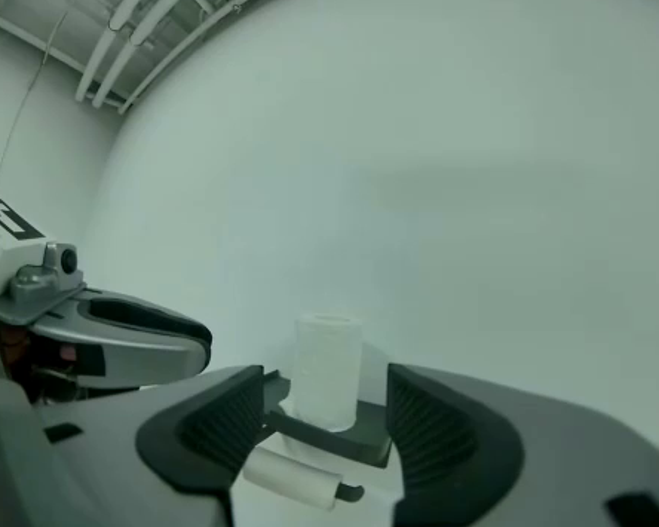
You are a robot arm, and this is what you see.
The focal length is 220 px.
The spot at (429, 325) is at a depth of 23.1 cm.
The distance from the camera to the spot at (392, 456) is 21.3 cm.
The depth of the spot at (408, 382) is 8.0 cm.
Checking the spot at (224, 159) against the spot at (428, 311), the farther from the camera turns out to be the spot at (224, 159).
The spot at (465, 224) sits 23.2 cm from the camera.
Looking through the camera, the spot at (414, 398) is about 7.5 cm away.
